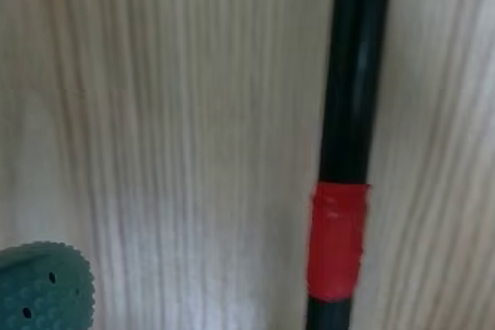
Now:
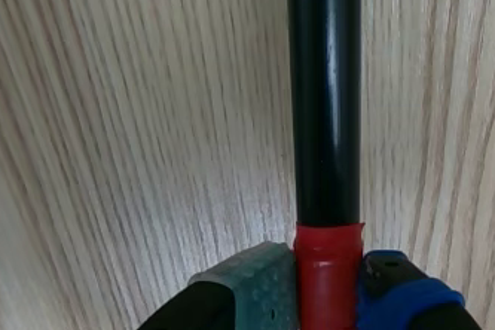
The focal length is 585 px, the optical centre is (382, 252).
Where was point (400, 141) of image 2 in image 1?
[414, 127]
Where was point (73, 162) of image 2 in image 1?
[124, 114]
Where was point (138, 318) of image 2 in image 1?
[155, 268]
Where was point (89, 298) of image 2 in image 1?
[108, 246]
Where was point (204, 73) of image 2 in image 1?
[259, 49]
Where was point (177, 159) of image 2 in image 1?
[219, 122]
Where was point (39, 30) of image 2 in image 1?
out of view
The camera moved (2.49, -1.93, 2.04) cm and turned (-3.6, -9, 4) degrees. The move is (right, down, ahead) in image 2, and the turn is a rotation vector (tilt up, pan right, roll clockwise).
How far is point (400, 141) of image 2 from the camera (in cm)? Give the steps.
Same point in image 1: (414, 127)
Lens distortion: small
Without the rotation = (414, 127) rotated by (3.6, 9, -4) degrees = (498, 80)
Parallax in x = 498 - 400 = 98 px
Pixels from centre = 498 - 382 = 116 px
Depth = (focal length · move right - pixels from centre · move ahead) / parallax = (585 · 2.49 - 116 · 2.04) / 98 = (1456.65 - 236.64) / 98 = 1220.01 / 98 = 12.4 cm
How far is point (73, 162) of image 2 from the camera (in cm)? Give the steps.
Same point in image 1: (124, 114)
Lens distortion: small
Without the rotation = (124, 114) rotated by (3.6, 9, -4) degrees = (215, 98)
Parallax in x = 215 - 73 = 142 px
Pixels from centre = 215 - 382 = -167 px
Depth = (focal length · move right - pixels from centre · move ahead) / parallax = (585 · 2.49 - (-167) · 2.04) / 142 = (1456.65 - (-340.68)) / 142 = 1797.33 / 142 = 12.7 cm
